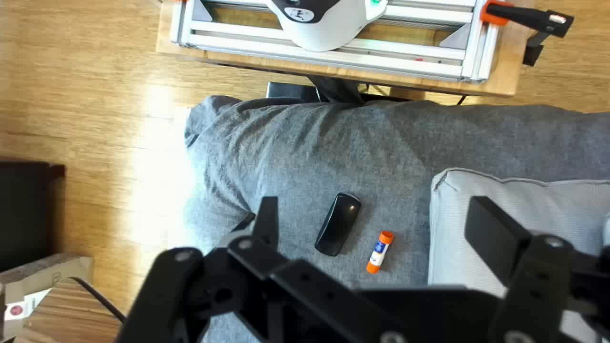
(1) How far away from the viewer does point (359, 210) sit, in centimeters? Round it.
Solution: Approximately 79 cm
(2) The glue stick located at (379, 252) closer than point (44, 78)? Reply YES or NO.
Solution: YES
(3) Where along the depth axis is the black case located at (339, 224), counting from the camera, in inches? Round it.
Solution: Approximately 32 in
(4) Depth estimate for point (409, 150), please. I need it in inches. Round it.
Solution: Approximately 32 in
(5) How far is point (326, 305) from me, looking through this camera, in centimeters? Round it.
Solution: Approximately 8 cm
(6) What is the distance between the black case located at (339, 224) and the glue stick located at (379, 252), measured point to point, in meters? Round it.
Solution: Approximately 0.11 m
